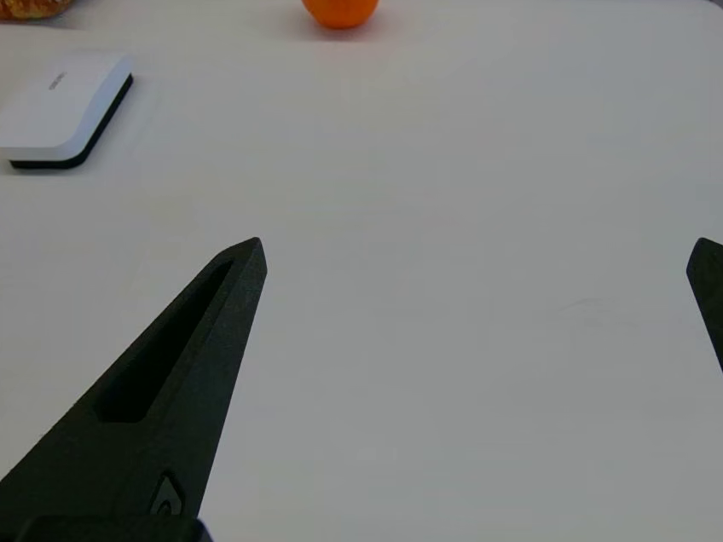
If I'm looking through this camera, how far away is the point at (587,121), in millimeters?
approx. 470 millimeters
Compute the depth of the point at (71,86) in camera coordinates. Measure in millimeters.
approx. 453 millimeters
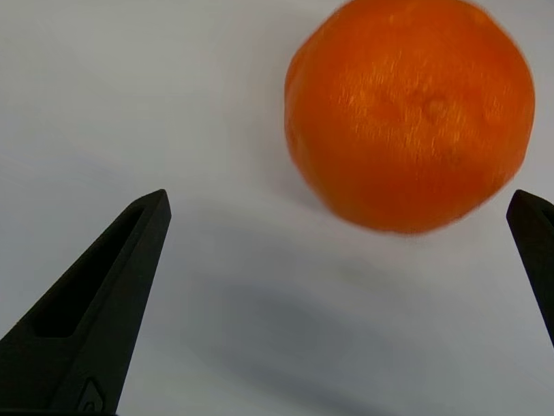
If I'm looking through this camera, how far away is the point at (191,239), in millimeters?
approx. 240 millimeters
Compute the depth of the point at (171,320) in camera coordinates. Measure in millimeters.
approx. 236 millimeters
